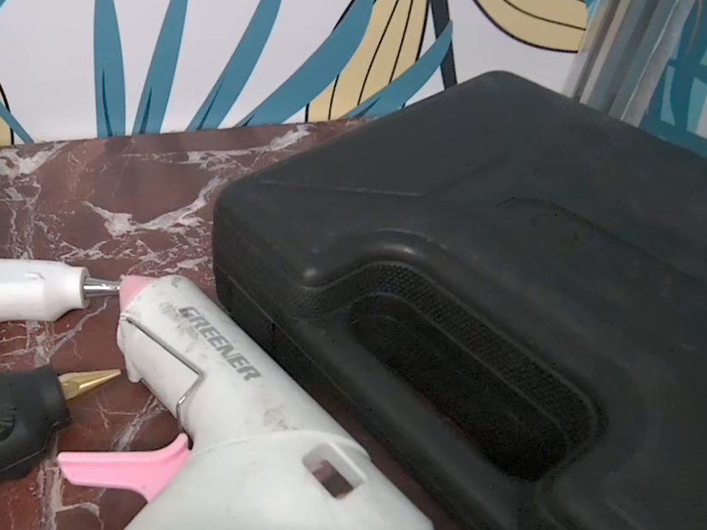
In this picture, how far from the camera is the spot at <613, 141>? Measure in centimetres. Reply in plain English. Roughly 30 centimeters.
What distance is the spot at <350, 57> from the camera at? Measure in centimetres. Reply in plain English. Its depth is about 45 centimeters.
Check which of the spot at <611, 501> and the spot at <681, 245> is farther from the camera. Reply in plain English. The spot at <681, 245> is further away.
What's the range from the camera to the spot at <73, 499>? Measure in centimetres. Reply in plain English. 20 centimeters.
